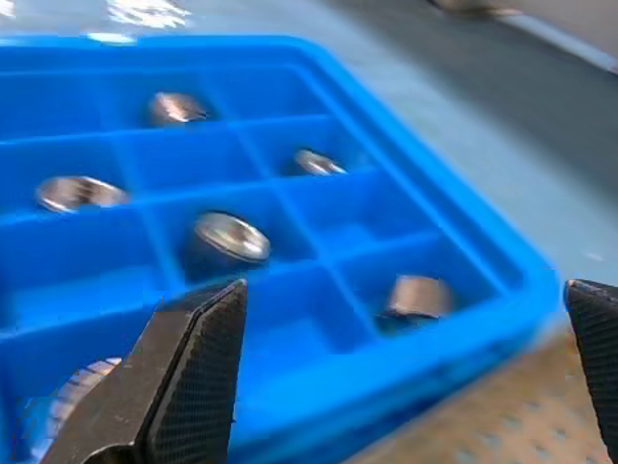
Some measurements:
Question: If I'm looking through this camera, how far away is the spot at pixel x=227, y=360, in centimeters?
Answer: 8.9

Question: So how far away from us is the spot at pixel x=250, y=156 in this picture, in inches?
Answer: 9.7

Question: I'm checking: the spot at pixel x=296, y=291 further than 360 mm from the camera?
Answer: no

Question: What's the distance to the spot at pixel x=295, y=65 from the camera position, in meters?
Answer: 0.297

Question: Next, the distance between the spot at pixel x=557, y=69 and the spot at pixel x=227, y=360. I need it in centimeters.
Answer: 53.4

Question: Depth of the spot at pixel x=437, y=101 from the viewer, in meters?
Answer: 0.406

